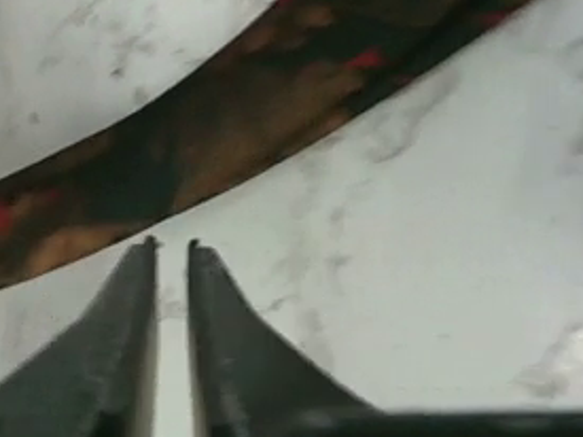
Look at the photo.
<question>Let me know the depth of the spot at (11, 300).
(A) 60.4 cm (B) 37.3 cm</question>
<answer>(B)</answer>
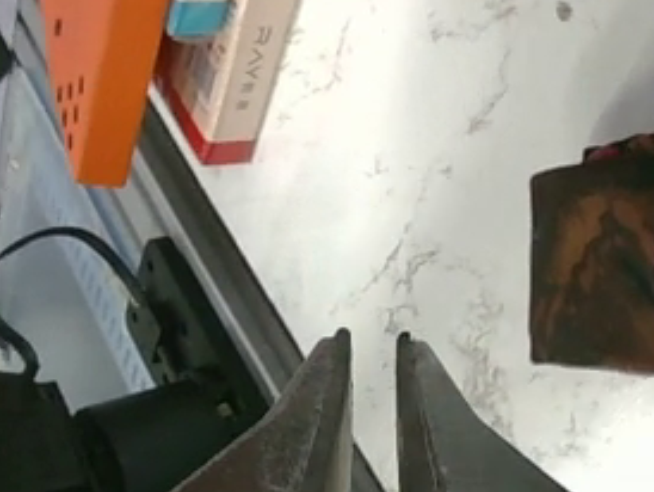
<question>Let me know the depth of the spot at (638, 383).
(A) 3.5 cm (B) 6.7 cm (C) 24.1 cm (D) 12.7 cm</question>
<answer>(C)</answer>
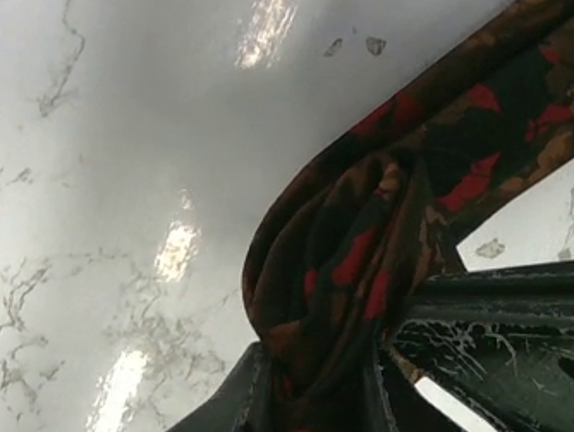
<question>Let me know the depth of the spot at (500, 246).
(A) 40.2 cm (B) 7.3 cm (C) 12.9 cm (D) 22.7 cm</question>
<answer>(D)</answer>
